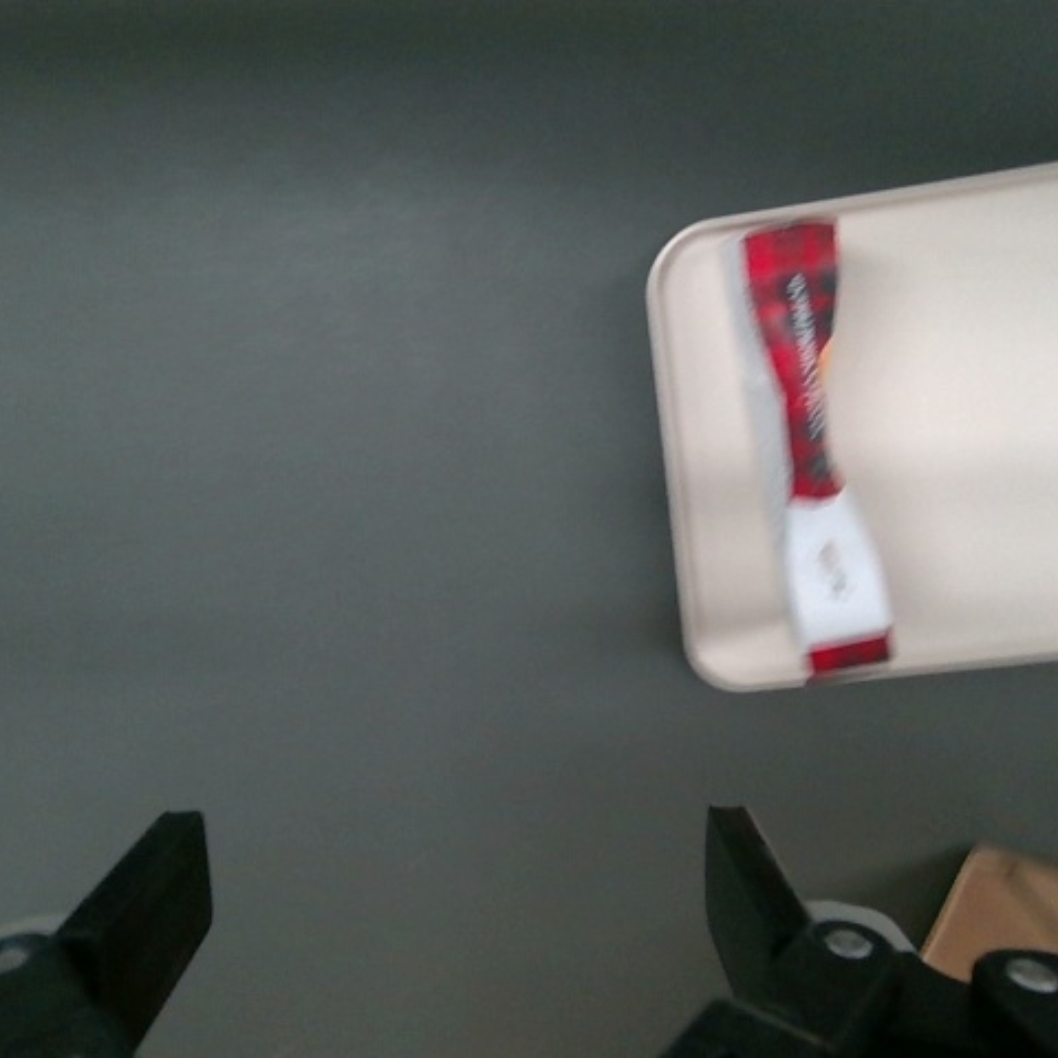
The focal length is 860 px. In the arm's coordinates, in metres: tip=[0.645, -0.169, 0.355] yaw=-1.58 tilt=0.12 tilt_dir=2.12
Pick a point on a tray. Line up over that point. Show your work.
Tray: pixel (1019, 384)
Where the gripper would land: (547, 495)
Error right in the image ≈ 0.259 m
Error up in the image ≈ 0.063 m
Image right, in the arm's axes = (cos(yaw), sin(yaw)) = (cos(-1.58), sin(-1.58)) = (-0.009, -1.000)
Image up, in the arm's axes = (-sin(yaw), cos(yaw)) = (1.000, -0.009)
Move = error right · image right + error up · image up = 0.259 · (-0.009, -1.000) + 0.063 · (1.000, -0.009) = (0.061, -0.260) m
Target = tip + move = (0.645, -0.169) + (0.061, -0.260) = (0.706, -0.429) m
Distance to move = √(0.061² + (-0.260)²) = 0.267 m
Lined up already (within 0.02 m)? 0.267 ≥ 0.02, so no
